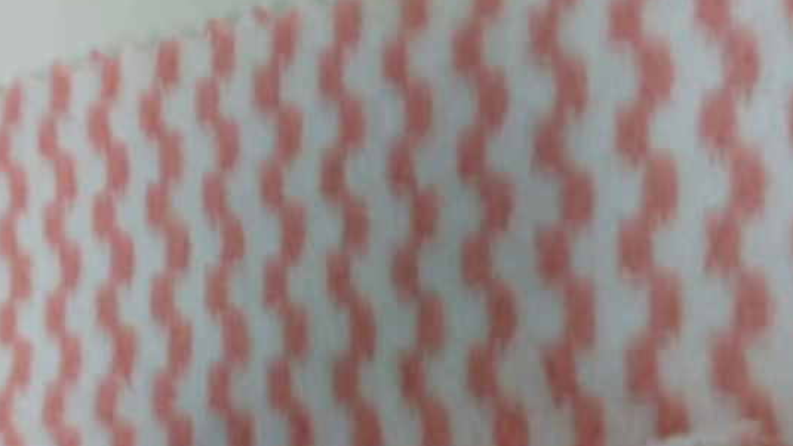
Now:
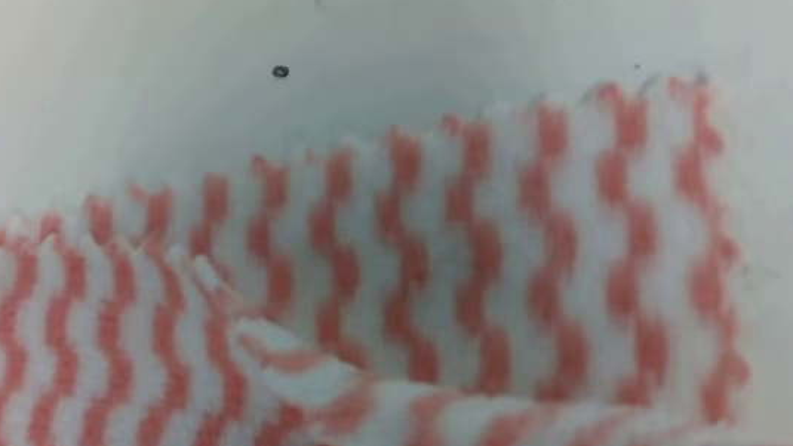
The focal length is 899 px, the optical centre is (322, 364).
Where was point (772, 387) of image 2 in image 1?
out of view
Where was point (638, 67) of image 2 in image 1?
out of view
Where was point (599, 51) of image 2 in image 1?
out of view
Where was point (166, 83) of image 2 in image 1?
out of view
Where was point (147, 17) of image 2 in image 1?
out of view
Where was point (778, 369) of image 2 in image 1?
out of view
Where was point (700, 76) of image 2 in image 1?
out of view
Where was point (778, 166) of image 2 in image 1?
out of view
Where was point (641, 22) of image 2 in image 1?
out of view
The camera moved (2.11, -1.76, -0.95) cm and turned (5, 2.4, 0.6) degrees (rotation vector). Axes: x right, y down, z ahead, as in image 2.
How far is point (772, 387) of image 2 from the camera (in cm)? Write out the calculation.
Match in image 1: out of view, so can't triangulate
Estimated depth ≈ 16.5 cm
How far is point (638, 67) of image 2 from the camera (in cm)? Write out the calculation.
Match in image 1: out of view, so can't triangulate
Estimated depth ≈ 18.3 cm
